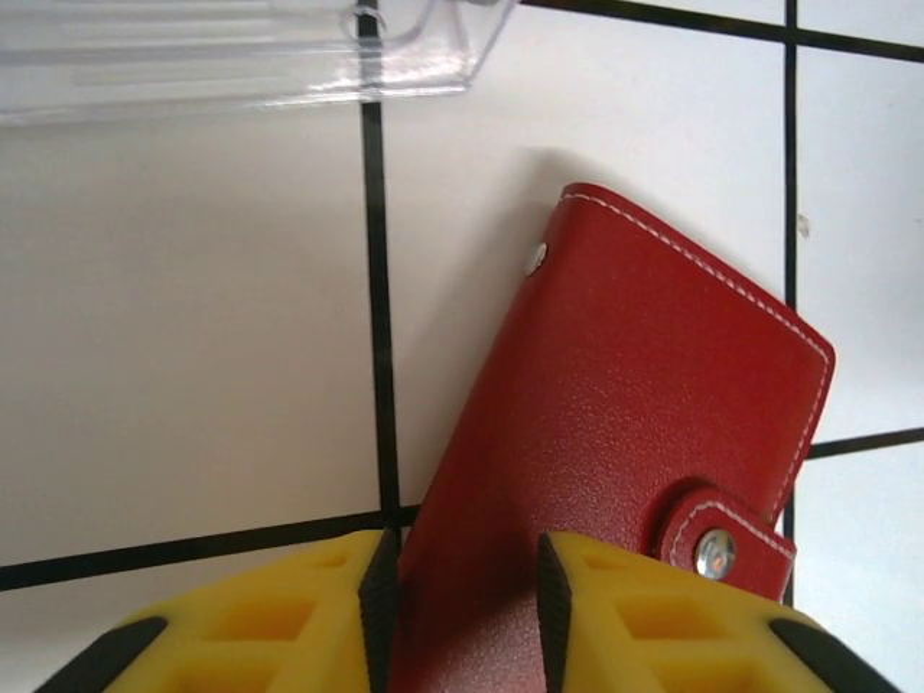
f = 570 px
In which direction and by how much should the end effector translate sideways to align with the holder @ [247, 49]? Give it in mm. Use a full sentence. Compared with the fingertips, the holder @ [247, 49] sits off to the side by 37 millimetres left.
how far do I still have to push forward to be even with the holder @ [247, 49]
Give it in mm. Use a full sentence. The approach-axis offset between the TCP and the holder @ [247, 49] is 39 millimetres.
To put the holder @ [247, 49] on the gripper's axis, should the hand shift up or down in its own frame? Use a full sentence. In the end effector's frame, the vertical direction toward the holder @ [247, 49] is up.
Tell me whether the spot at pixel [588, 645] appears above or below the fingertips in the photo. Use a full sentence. The spot at pixel [588, 645] appears below the fingertips in the photo.
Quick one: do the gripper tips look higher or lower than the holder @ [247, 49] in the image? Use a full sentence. The gripper tips are lower in the image.
